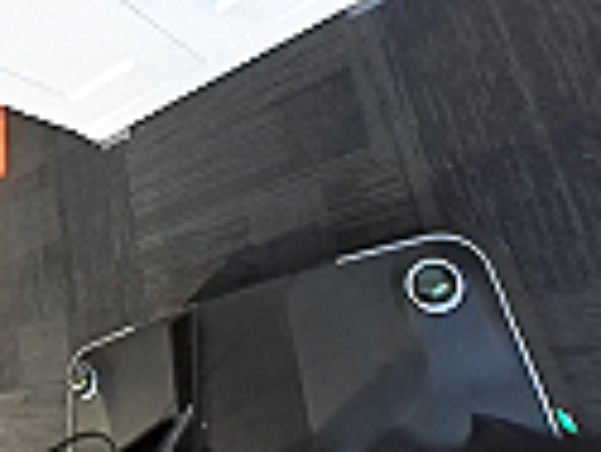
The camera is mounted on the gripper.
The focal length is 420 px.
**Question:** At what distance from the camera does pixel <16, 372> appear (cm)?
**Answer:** 110.6 cm

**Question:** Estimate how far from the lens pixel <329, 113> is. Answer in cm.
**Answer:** 83.9 cm

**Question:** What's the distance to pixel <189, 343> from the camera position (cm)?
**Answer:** 61.1 cm

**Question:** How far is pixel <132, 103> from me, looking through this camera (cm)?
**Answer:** 96.1 cm

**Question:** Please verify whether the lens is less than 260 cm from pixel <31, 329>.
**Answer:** Yes

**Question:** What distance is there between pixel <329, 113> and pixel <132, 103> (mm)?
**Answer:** 475 mm

